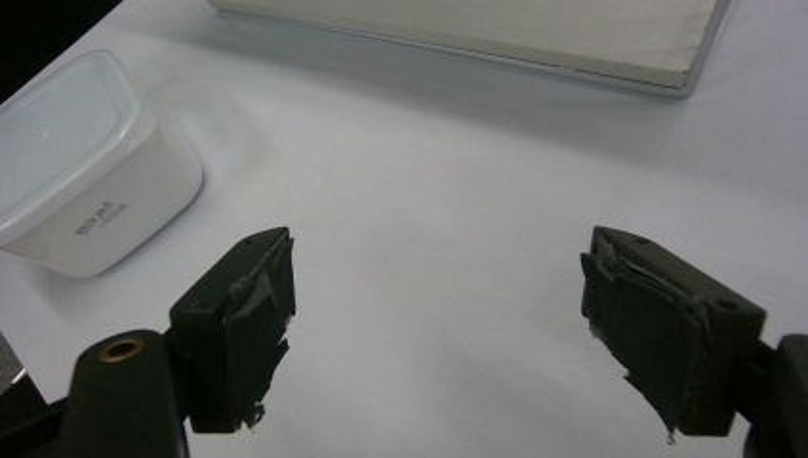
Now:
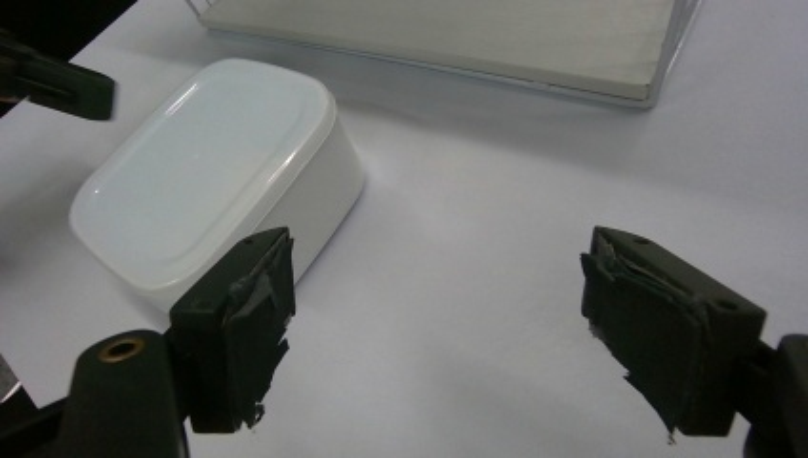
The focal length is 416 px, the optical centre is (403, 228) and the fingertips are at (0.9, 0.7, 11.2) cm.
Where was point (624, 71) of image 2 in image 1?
[660, 56]
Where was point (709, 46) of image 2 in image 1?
[753, 30]
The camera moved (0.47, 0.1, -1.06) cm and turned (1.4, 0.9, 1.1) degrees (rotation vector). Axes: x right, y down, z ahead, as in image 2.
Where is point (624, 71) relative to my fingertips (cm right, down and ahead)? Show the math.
In image 1: (660, 56)
Lens distortion: small
Corrected for the turn = (660, 56) rotated by (-1.4, -0.9, -1.1) degrees = (645, 65)
Parallax in x = 645 - 624 = 21 px
Pixels from centre = 645 - 403 = 242 px
Depth = (focal length * move right - pixels from centre * move ahead) / parallax = (416 * 0.47 - 242 * (-1.06)) / 21 = (195.52 - (-256.52)) / 21 = 452.04 / 21 = 21.5 cm
Right of the camera = (x - centre x) * depth / focal length = (624 - 403) * 21.5 / 416 = 11.4 cm
Down from the camera = (y - centre y) * depth / focal length = (71 - 228) * 21.5 / 416 = -8.1 cm
Offset = (right, down, depth) - fingertips = (11.4, -8.1, 21.5) - (0.9, 0.7, 11.2) = (10.5, -8.8, 10.3) cm
Is that point where the fingertips would close? no
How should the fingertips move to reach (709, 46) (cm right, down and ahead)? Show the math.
In image 1: (753, 30)
Lens distortion: small
Corrected for the turn = (753, 30) rotated by (-1.4, -0.9, -1.1) degrees = (734, 38)
Parallax in x = 734 - 709 = 25 px
Pixels from centre = 734 - 403 = 331 px
Depth = (focal length * move right - pixels from centre * move ahead) / parallax = (416 * 0.47 - 331 * (-1.06)) / 25 = (195.52 - (-350.86)) / 25 = 546.38 / 25 = 21.9 cm
Right of the camera ≈ 16.3 cm
Down from the camera ≈ -9.7 cm
Offset = (right, down, depth) - fingertips = (16.3, -9.7, 21.9) - (0.9, 0.7, 11.2) = (15.4, -10.4, 10.7) cm
Is that point where the fingertips would close? no
